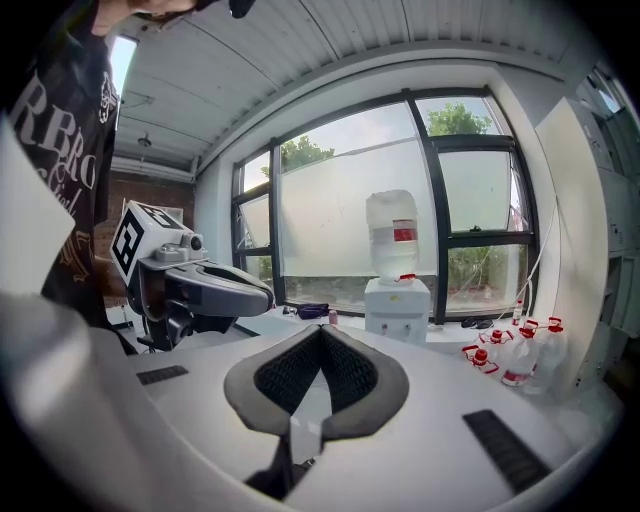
The depth of pixel (206, 192) exceeds that of the dispenser near (396, 308) by 156 centimetres.
Measured point to point, the dispenser near (396, 308) and pixel (351, 188) are 117 centimetres apart.
The image puts pixel (354, 325) at a depth of 120 centimetres.
